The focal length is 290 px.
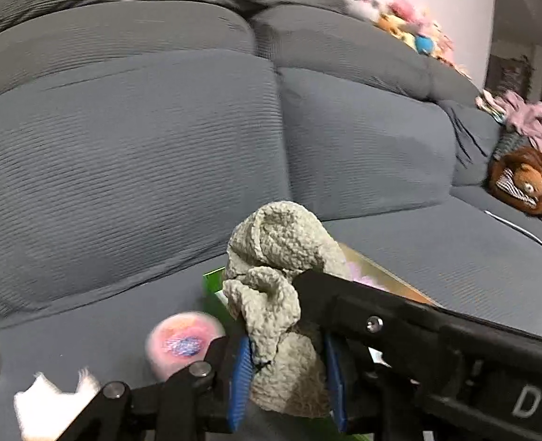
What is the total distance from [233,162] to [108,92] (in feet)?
0.728

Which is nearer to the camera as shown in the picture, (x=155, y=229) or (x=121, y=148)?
(x=121, y=148)

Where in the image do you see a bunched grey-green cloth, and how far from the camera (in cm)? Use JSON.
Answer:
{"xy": [279, 283], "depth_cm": 11.1}

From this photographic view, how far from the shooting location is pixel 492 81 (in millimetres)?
2499

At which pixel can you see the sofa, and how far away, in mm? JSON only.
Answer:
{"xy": [105, 179], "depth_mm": 340}

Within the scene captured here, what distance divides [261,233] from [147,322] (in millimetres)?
286

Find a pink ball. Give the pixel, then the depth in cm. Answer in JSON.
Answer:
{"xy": [183, 339], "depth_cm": 19.2}

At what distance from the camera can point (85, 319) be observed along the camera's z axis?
12.70 inches

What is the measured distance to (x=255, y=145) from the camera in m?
0.467

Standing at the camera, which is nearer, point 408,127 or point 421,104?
point 408,127

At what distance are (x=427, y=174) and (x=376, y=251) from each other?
392 millimetres

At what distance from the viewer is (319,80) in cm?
56.0

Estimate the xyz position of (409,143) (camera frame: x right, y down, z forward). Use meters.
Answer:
(0.358, -0.208, 0.682)

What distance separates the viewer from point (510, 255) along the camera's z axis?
53.2 cm

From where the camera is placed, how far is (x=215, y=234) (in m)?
0.459

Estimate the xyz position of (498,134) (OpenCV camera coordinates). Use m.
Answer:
(1.105, -0.455, 1.065)

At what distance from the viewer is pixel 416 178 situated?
717mm

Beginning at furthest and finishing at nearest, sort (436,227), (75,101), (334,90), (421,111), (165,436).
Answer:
(421,111) > (436,227) > (334,90) > (75,101) > (165,436)

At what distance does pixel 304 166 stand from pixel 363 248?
0.197 m

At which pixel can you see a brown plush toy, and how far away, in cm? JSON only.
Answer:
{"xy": [525, 181], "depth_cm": 84.1}

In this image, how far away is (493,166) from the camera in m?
1.004
